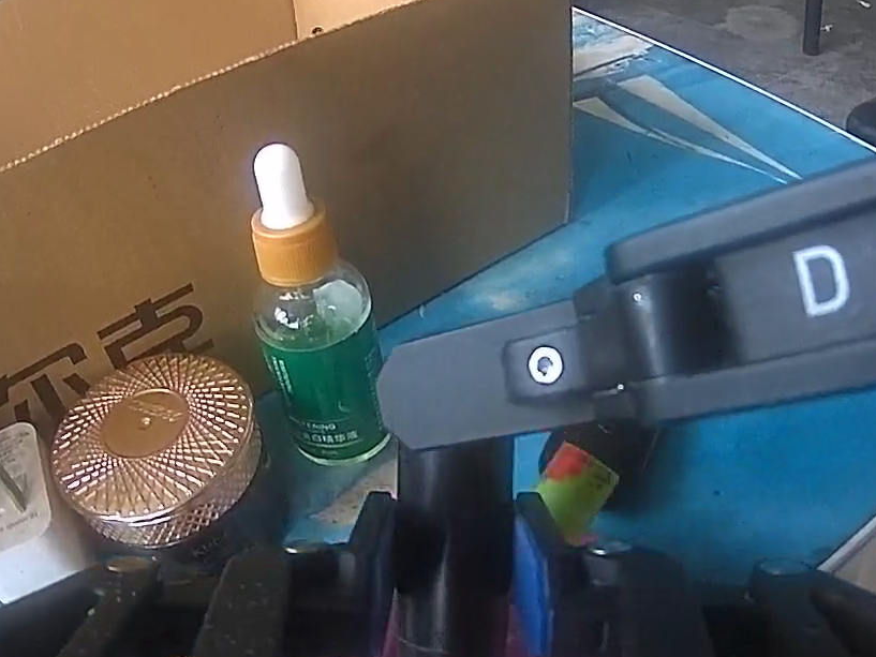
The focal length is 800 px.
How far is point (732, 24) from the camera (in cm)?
173.5
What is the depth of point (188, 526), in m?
0.185
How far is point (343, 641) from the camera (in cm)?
9.9
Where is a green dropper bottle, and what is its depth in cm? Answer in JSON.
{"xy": [315, 325], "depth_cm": 20.5}
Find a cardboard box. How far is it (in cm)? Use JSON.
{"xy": [17, 209], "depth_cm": 17.5}
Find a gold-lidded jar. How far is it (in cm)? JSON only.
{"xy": [154, 456], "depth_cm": 18.7}
